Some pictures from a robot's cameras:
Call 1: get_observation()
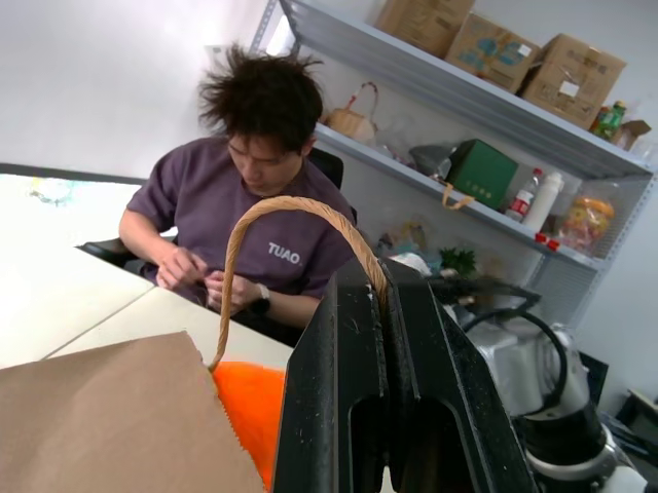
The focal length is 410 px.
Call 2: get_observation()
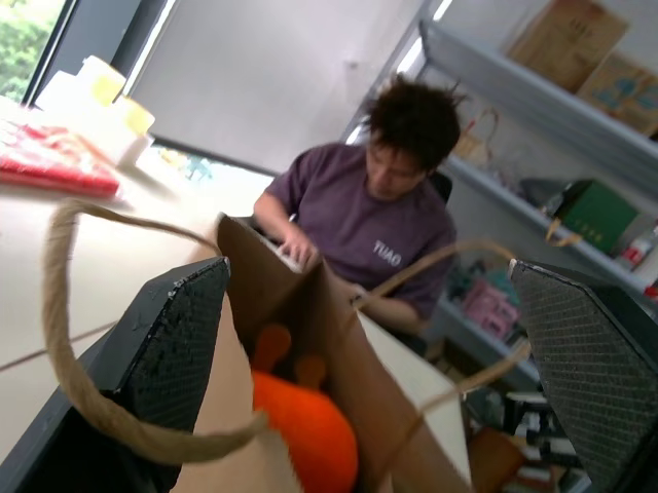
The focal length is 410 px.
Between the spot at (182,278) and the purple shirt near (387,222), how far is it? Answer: ~97.9 cm.
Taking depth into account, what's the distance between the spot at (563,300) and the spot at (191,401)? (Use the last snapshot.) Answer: ~7.5 cm.
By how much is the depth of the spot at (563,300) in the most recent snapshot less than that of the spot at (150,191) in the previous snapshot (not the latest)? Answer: 88.2 cm.
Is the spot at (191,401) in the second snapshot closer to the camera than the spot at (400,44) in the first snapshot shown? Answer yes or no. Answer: Yes.
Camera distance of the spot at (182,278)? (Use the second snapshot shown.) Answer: ~7.7 cm.
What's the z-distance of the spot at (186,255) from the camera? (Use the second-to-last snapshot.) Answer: ~84.7 cm.
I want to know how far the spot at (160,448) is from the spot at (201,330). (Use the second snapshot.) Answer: ~2.5 cm.
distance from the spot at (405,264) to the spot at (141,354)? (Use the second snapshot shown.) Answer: ~101.0 cm.
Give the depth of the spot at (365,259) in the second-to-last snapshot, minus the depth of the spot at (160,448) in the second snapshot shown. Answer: 2.4 cm.
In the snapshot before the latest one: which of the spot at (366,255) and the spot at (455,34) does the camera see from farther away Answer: The spot at (455,34).
